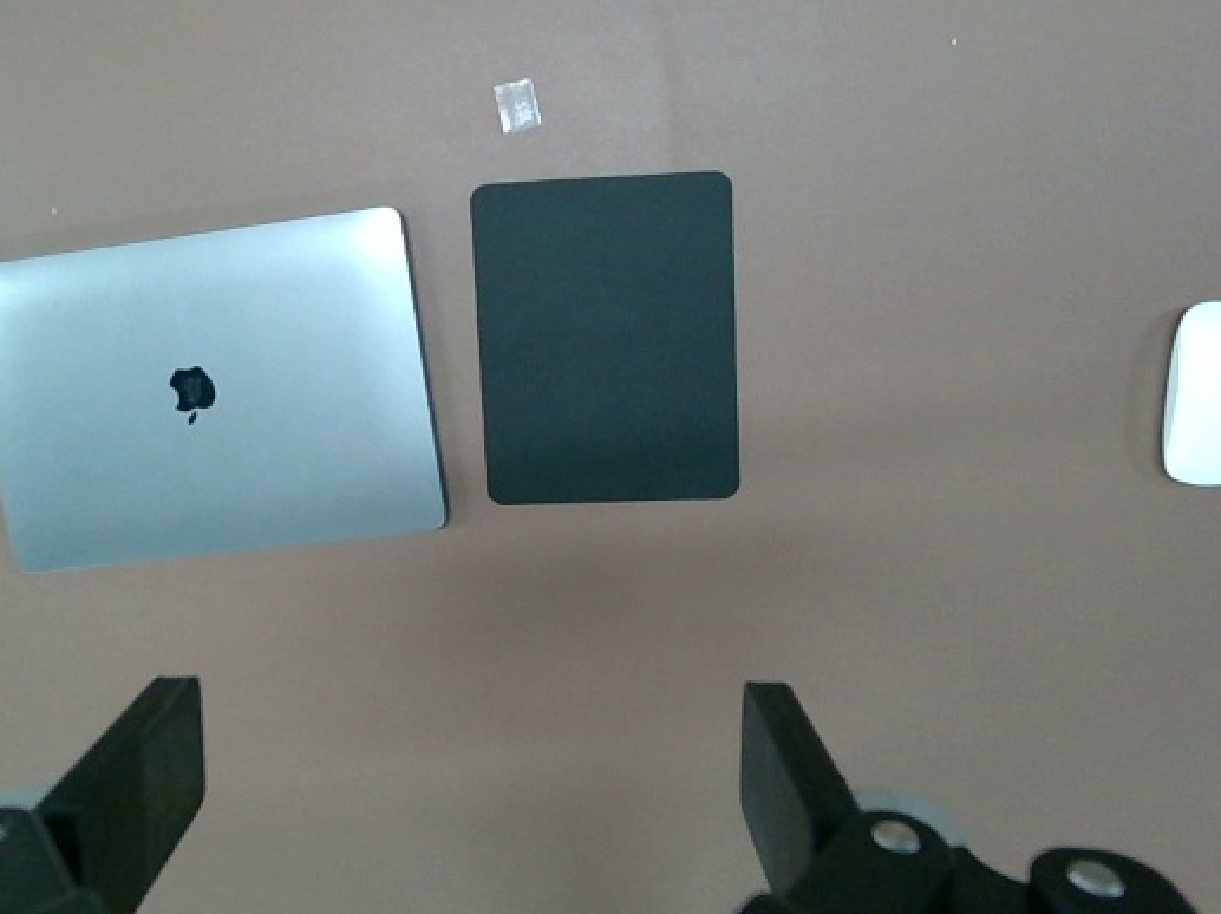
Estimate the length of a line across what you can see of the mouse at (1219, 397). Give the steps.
Physical size ≈ 11.3 cm
Opposite edges: (1219, 301), (1219, 485)
Size in pixels = 485 - 301 = 184 px
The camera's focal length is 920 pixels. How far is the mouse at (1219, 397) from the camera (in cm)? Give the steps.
Distance from the camera = focal length * physical size / size in pixels = 920 * 11.3 / 184 = 56.5 cm
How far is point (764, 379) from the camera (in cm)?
58.2
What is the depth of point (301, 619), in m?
0.63
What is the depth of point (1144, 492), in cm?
57.2
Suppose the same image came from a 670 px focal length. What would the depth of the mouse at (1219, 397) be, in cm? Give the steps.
Distance from the camera = focal length * physical size / size in pixels = 670 * 11.3 / 184 = 41.1 cm
